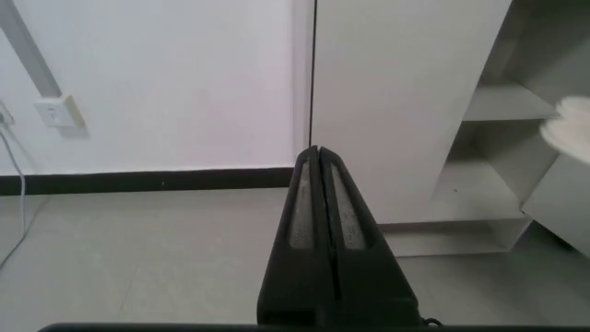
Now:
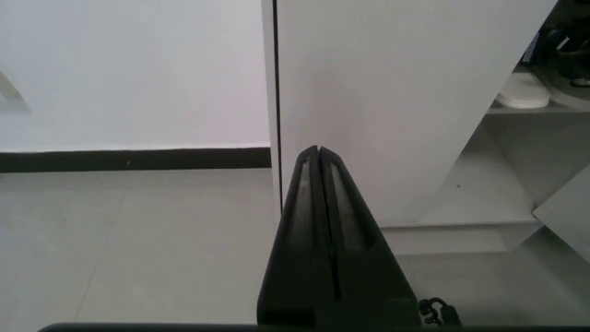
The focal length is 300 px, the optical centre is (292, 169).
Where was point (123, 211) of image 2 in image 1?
[162, 224]
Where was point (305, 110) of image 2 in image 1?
[336, 114]
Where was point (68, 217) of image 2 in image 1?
[113, 230]
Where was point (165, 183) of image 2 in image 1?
[198, 200]
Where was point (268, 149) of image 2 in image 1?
[291, 169]
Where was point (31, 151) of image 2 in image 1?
[83, 174]
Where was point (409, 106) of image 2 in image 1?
[411, 110]
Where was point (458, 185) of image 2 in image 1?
[455, 188]
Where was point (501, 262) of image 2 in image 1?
[501, 258]
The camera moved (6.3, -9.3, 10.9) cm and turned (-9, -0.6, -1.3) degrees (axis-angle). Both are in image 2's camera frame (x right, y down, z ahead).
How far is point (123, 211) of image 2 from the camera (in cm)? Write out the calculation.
Same point in image 1: (162, 224)
Lens distortion: small
Corrected for the turn = (162, 224) rotated by (9, 0.6, 1.3) degrees = (167, 173)
Disparity in x = 167 − 123 = 44 px
Pixels from centre = 167 − 292 = -125 px
Depth = (focal length × move right − pixels from centre × move ahead) ÷ disparity = (300 × 6.3 − (-125) × 10.9) ÷ 44 = (1890 − (-1362.5)) ÷ 44 = 3252.5 ÷ 44 = 73.9 cm
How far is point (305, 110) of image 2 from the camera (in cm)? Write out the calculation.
Same point in image 1: (336, 114)
Lens distortion: small
Corrected for the turn = (336, 114) rotated by (9, 0.6, 1.3) degrees = (343, 64)
Disparity in y = 64 − 110 = -46 px
Pixels from centre = 64 − 169 = -105 px
Depth = (focal length × move down − pixels from centre × move ahead) ÷ disparity = (300 × (-9.3) − (-105) × 10.9) ÷ (-46) = (-2790 − (-1144.5)) ÷ (-46) = -1645.5 ÷ (-46) = 35.8 cm
